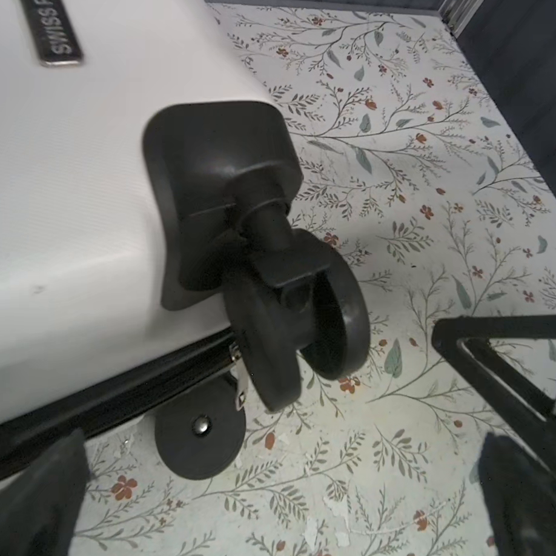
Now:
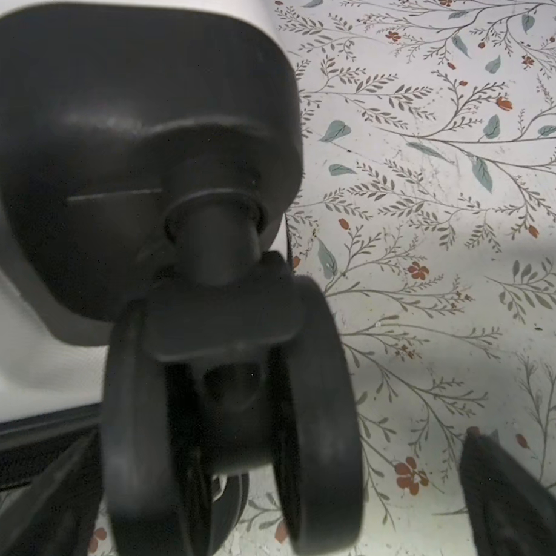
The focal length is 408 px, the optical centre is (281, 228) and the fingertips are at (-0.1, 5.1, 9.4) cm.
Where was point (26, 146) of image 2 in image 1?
[184, 188]
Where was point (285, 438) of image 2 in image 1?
[324, 324]
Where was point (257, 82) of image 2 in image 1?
[279, 137]
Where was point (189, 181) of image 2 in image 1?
[262, 199]
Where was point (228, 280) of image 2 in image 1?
[287, 245]
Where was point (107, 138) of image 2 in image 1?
[217, 179]
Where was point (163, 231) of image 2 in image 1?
[240, 226]
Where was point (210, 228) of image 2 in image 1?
[269, 220]
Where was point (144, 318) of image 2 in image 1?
[253, 269]
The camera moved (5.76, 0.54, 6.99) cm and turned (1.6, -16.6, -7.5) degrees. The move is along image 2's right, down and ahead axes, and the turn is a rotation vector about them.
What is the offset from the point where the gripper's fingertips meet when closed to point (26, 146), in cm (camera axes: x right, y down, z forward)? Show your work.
Same point in image 1: (184, 188)
Lens distortion: small
Without the rotation = (184, 188) rotated by (-1.6, 16.6, 7.5) degrees = (309, 196)
Shift in x = 309 - 26 = 283 px
Pixels from centre = 309 - 281 = 28 px
Depth = (focal length × move right - pixels from centre × move ahead) / shift = (408 × 5.76 - 28 × 6.99) / 283 = (2350.08 - 195.72) / 283 = 2154.36 / 283 = 7.6 cm
Right of the camera = (x - centre x) × depth / focal length = (26 - 281) × 7.6 / 408 = -4.8 cm
Down from the camera = (y - centre y) × depth / focal length = (146 - 228) × 7.6 / 408 = -1.5 cm
Offset = (right, down, depth) - fingertips = (-4.8, -1.5, 7.6) - (-0.1, 5.1, 9.4) = (-4.7, -6.6, -1.8) cm
Between the fingers? no
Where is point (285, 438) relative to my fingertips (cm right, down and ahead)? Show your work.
Same point in image 1: (324, 324)
Lens distortion: small
Without the rotation = (324, 324) rotated by (-1.6, 16.6, 7.5) degrees = (436, 357)
Shift in x = 436 - 285 = 151 px
Pixels from centre = 436 - 281 = 155 px
Depth = (focal length × move right - pixels from centre × move ahead) / shift = (408 × 5.76 - 155 × 6.99) / 151 = (2350.08 - 1083.45) / 151 = 1266.63 / 151 = 8.4 cm
Right of the camera ≈ 0.1 cm
Down from the camera ≈ 4.1 cm
Offset = (right, down, depth) - fingertips = (0.1, 4.1, 8.4) - (-0.1, 5.1, 9.4) = (0.2, -1.0, -1.0) cm
Between the fingers? maybe
